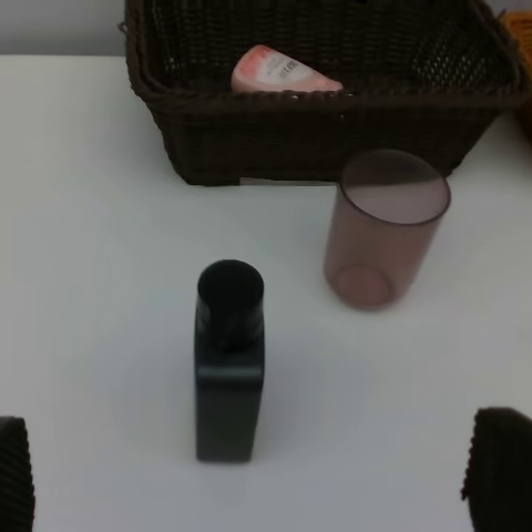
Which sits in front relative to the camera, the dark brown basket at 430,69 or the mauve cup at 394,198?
mauve cup
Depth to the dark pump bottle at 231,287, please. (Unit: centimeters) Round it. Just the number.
30
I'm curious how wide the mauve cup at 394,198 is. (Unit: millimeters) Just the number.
62
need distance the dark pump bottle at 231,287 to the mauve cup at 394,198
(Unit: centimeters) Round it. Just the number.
18
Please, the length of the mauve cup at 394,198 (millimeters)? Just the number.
110
